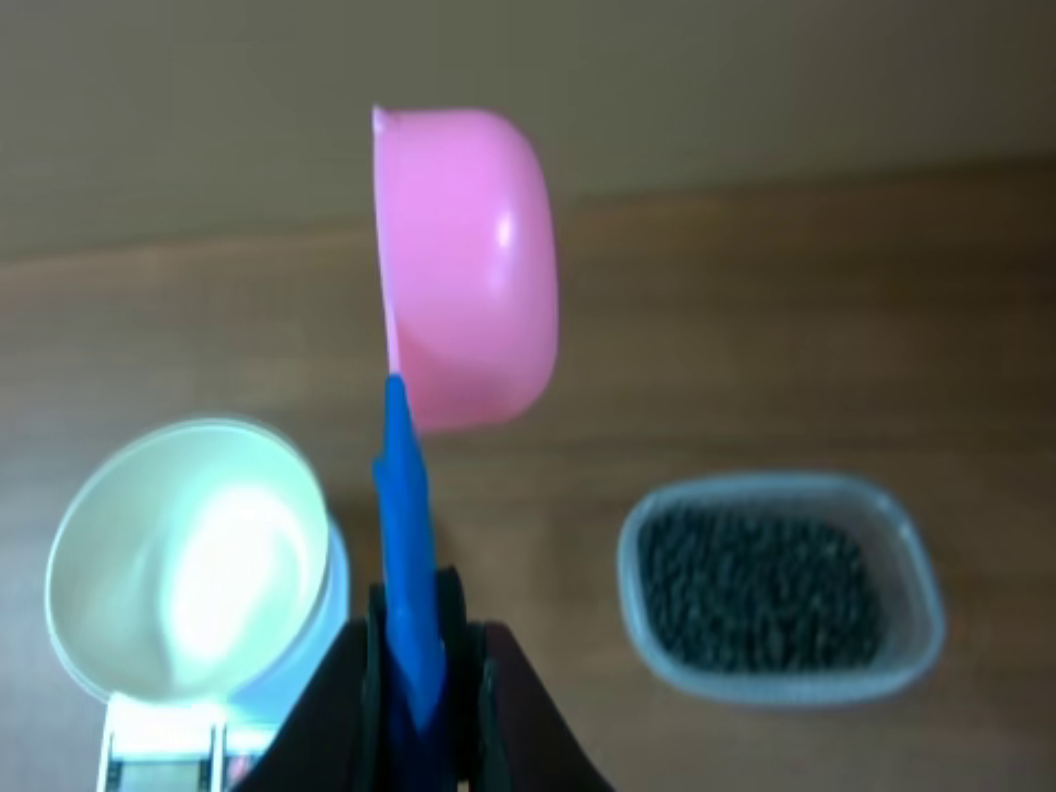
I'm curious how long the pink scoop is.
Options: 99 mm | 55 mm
55 mm

